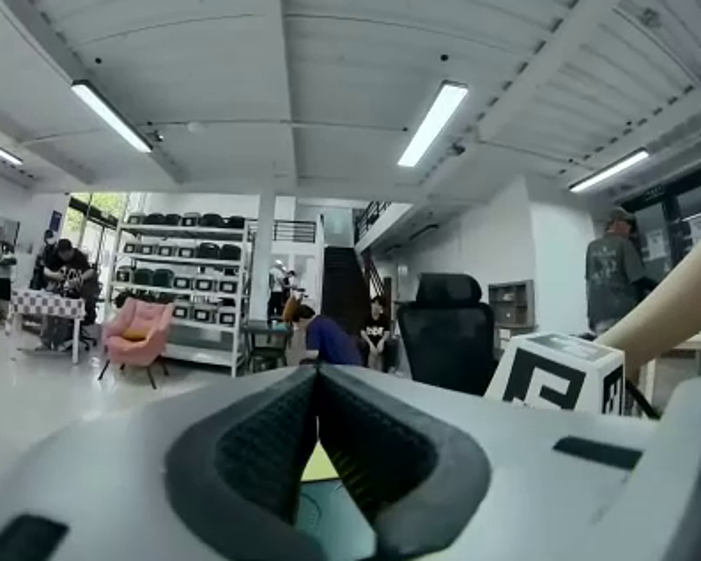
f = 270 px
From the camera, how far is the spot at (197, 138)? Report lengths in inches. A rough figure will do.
Estimated at 99 in.

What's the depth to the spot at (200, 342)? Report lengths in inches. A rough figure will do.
Around 131 in.

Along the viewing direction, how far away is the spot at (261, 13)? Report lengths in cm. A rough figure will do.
About 114 cm.

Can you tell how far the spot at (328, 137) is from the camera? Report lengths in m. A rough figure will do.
The camera is 2.71 m from the spot at (328, 137).

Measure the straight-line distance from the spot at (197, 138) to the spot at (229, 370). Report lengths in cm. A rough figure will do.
roughly 290 cm

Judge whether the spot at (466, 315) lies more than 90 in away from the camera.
no

